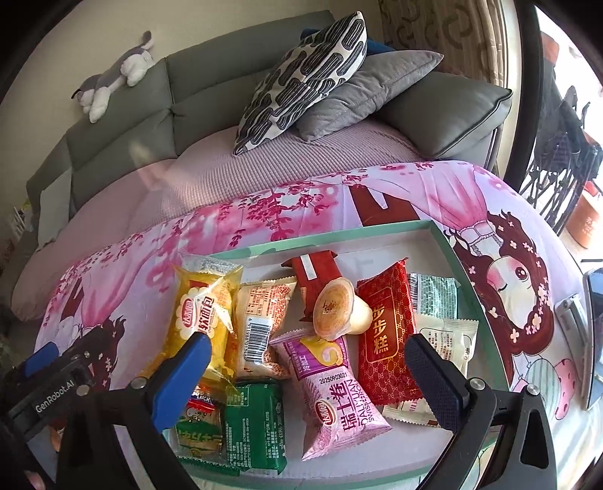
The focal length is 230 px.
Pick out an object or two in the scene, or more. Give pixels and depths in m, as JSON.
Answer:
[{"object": "yellow bread pack", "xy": [199, 313], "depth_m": 0.146}, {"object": "pink roll pack", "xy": [335, 392], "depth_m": 0.135}, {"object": "mint-green tray", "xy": [461, 280], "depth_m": 0.186}, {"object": "jelly cup", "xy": [333, 309], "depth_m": 0.170}, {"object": "green pack", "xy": [254, 422], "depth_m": 0.138}, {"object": "red cake pack", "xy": [388, 339], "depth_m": 0.159}]

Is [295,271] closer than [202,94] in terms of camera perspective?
Yes

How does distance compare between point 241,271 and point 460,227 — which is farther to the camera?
point 460,227

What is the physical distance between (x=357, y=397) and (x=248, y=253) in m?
0.187

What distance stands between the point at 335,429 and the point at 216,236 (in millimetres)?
287

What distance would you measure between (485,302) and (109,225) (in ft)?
2.751

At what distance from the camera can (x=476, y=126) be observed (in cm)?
31.7

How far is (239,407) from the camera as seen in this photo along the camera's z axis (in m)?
0.146

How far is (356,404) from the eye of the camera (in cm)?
13.0

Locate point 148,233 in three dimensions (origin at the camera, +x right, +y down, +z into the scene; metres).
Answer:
(-0.304, -0.063, 0.371)

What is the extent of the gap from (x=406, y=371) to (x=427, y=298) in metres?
0.070

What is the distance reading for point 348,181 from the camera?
13.50 inches

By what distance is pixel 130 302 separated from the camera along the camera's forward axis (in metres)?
0.270

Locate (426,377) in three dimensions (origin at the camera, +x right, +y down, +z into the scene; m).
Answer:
(0.049, 0.046, 0.078)

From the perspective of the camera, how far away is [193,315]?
141 millimetres

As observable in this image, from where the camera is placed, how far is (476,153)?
1.259ft

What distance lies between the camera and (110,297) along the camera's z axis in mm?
285

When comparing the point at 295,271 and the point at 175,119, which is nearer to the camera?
the point at 295,271
